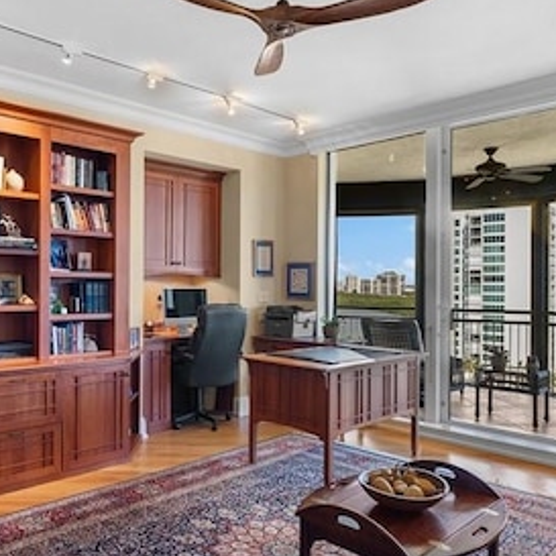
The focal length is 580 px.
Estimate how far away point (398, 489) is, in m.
2.221
